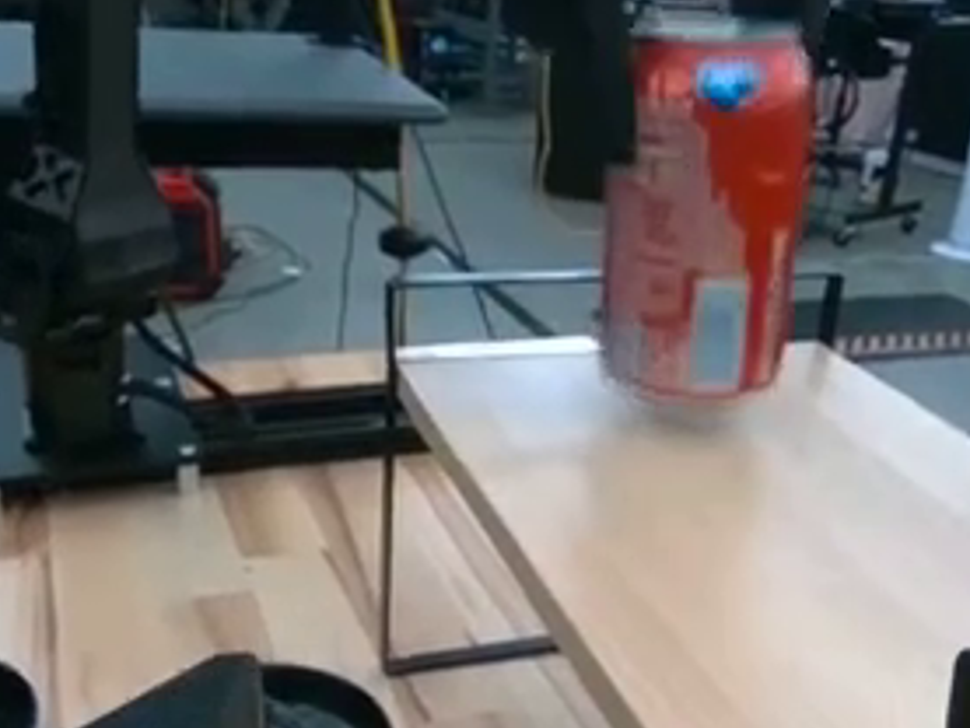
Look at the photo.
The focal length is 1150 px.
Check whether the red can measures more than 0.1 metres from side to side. no
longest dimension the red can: approx. 0.129 metres
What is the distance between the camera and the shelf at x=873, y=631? approx. 0.300 metres
